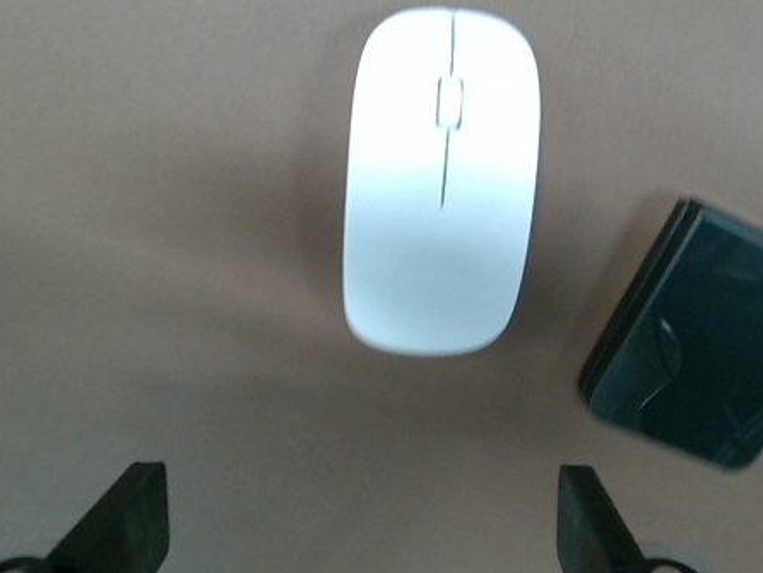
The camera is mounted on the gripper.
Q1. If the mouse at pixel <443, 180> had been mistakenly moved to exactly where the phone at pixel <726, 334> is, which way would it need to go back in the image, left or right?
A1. left

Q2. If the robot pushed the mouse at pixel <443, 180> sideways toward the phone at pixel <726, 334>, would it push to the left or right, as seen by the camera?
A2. right

